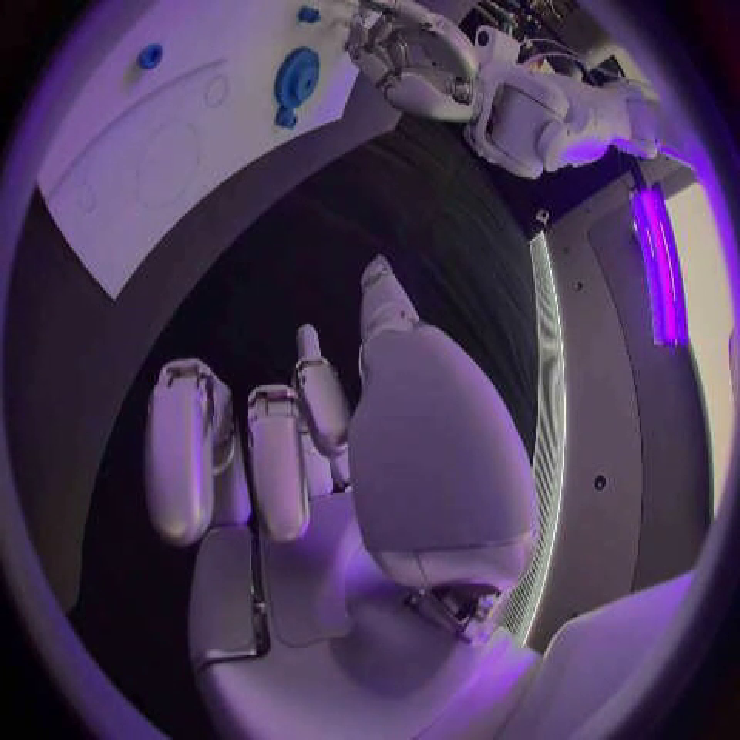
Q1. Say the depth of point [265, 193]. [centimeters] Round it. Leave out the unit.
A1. 25

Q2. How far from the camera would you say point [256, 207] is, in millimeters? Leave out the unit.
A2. 254

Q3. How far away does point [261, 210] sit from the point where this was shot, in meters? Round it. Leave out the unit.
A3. 0.27

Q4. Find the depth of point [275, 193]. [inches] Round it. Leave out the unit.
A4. 11

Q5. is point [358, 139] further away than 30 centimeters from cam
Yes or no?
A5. yes

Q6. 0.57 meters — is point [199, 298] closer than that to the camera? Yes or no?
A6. yes

